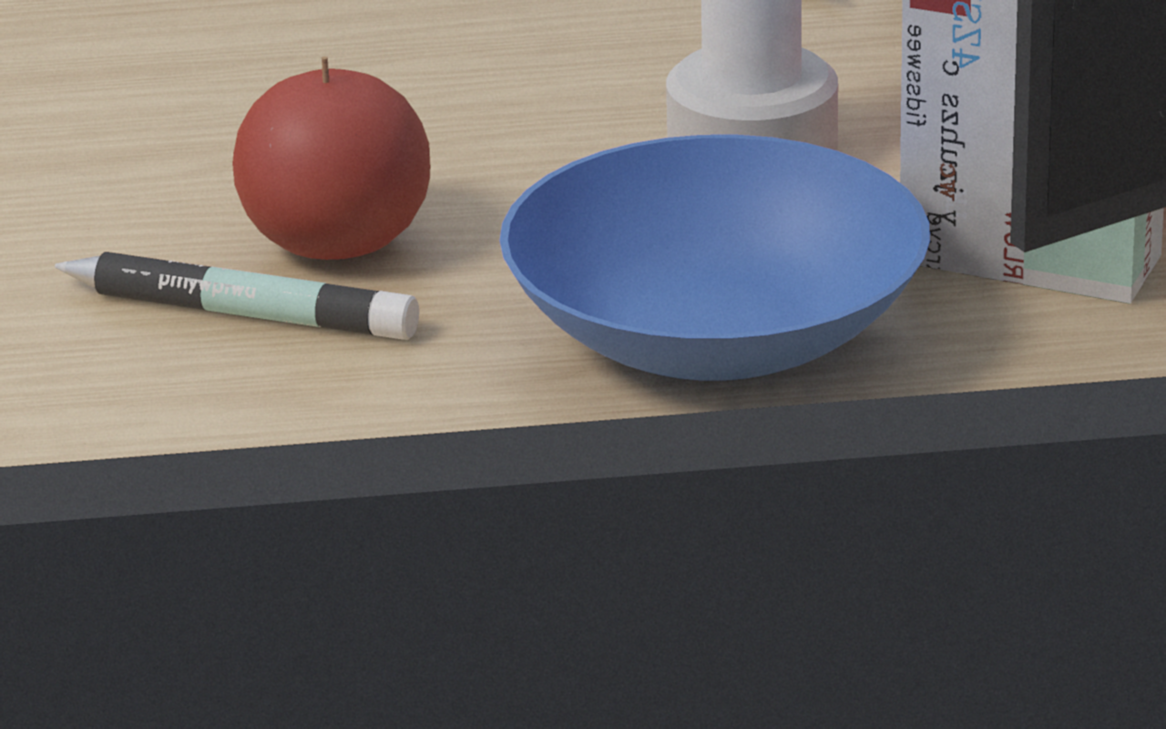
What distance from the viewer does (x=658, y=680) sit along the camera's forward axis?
2.357ft

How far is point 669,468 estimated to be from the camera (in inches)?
27.45

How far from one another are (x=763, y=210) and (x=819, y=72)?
3.62 inches

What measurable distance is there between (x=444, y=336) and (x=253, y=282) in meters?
0.075

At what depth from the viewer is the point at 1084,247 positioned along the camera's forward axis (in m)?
1.457

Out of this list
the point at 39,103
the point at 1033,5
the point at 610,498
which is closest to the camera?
the point at 610,498

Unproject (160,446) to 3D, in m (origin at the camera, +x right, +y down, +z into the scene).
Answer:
(-0.151, 0.029, 1.394)

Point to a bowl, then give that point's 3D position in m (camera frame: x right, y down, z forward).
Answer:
(715, 251), at (0.051, -0.043, 1.492)

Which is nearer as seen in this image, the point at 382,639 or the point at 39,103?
the point at 382,639

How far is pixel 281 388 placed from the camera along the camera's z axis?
4.680 ft

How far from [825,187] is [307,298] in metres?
0.203

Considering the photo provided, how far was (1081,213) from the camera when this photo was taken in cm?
130.9

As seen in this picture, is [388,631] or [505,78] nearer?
[388,631]

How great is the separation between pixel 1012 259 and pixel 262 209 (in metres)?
0.285

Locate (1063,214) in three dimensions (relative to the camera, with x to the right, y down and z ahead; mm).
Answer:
(161, -50, 1305)

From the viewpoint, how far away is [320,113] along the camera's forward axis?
1.471m

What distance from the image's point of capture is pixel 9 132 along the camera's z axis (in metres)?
1.614

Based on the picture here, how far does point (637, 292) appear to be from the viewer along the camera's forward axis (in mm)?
1472
